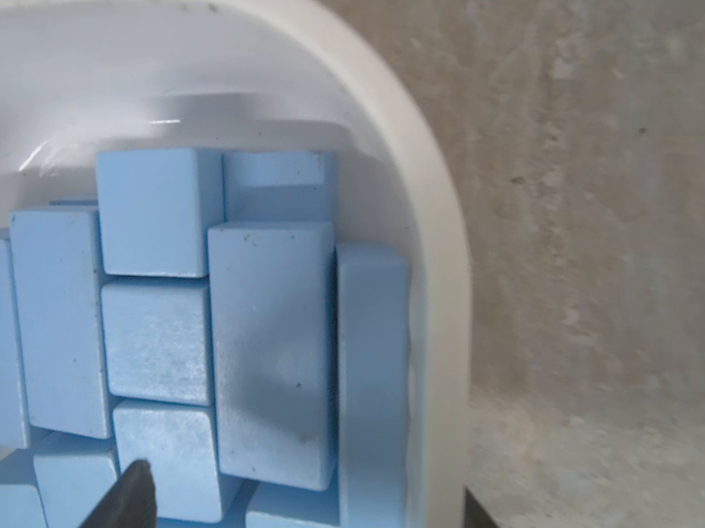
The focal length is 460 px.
Must the jaws be moved left so they line up with the blocks at x=160, y=295? (yes/no)
=> Yes.
how far till the fingertips are even with the blocks at x=160, y=295
(Unit: inches)
=> 1.2 in.
Which way, up or down in its own camera frame, should the end effector shift to point directly at the blocks at x=160, y=295?
=> Up.
